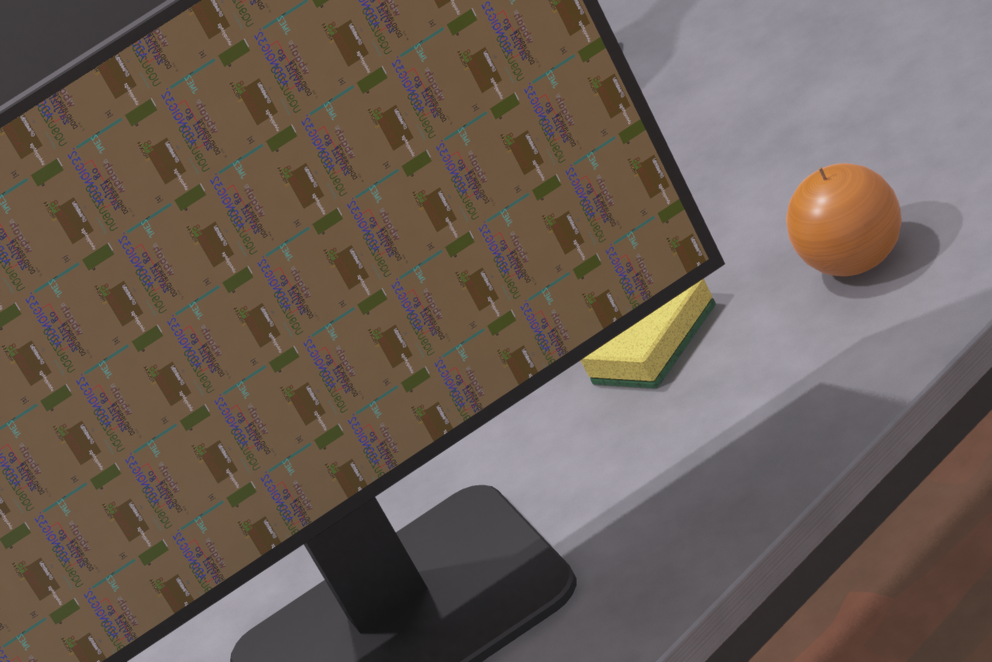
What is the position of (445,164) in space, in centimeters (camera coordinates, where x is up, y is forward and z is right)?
(10.6, 240.3, -3.3)

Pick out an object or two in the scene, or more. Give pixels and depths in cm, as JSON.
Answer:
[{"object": "sponge", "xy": [651, 343], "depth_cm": 262.1}]

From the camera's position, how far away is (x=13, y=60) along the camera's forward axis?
120.83 inches

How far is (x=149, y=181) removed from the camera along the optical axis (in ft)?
7.617

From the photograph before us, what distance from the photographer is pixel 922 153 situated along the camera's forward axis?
8.905 feet

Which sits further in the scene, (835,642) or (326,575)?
(835,642)

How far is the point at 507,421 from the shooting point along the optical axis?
267.0 centimetres

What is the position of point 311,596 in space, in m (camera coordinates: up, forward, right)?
(-0.183, 2.587, -0.127)

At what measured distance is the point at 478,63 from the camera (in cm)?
238.4

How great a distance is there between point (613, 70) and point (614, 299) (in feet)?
0.536

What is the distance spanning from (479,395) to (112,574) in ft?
0.884

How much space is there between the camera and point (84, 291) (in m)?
2.333

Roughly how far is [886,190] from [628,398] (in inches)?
9.08

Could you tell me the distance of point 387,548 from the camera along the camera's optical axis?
8.242 ft

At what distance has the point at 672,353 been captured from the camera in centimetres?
263.5

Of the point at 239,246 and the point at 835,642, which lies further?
the point at 835,642

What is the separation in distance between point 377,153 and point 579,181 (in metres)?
0.148
